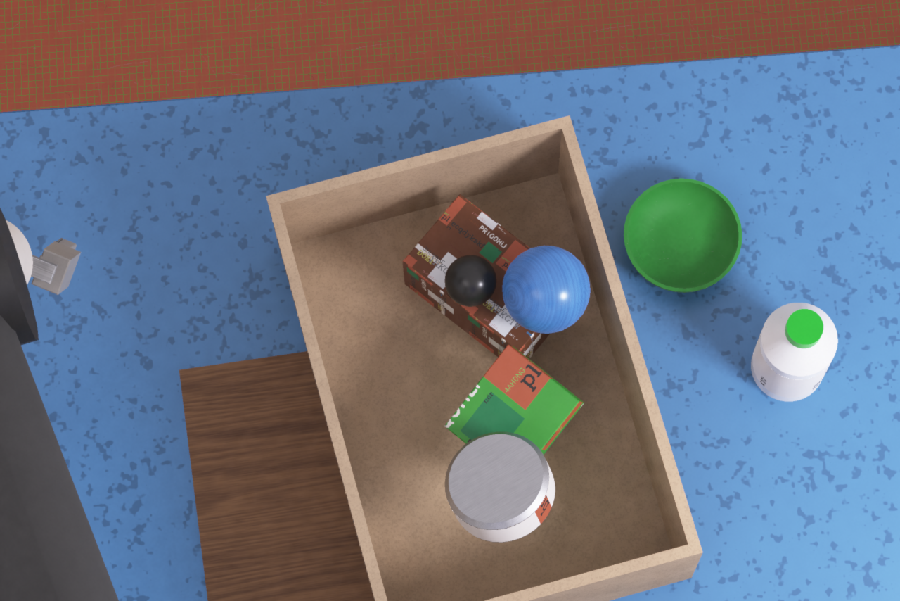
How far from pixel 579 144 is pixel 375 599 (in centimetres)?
46.9

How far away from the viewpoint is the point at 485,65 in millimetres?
3161

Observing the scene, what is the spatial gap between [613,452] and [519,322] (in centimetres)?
15.9

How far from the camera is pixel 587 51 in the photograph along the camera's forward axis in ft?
10.381

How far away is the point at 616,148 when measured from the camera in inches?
91.78

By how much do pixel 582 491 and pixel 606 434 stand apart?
0.175 ft

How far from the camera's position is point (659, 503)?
222.7 centimetres

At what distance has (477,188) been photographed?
230.1 centimetres

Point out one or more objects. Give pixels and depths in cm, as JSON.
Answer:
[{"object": "can", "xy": [500, 487], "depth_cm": 211.9}, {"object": "bowl", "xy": [683, 235], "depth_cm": 230.5}]

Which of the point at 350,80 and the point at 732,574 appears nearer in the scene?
the point at 732,574

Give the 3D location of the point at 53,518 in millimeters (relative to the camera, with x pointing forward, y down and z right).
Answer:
(1730, 141, -257)

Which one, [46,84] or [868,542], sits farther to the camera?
[46,84]

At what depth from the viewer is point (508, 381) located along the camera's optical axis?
2.176 meters

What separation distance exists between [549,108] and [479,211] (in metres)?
0.153

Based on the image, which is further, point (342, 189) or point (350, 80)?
point (350, 80)

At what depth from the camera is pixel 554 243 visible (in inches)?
90.69

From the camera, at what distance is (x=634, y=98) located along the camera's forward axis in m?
2.343

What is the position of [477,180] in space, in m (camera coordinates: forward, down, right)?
(2.279, -0.102, 0.024)
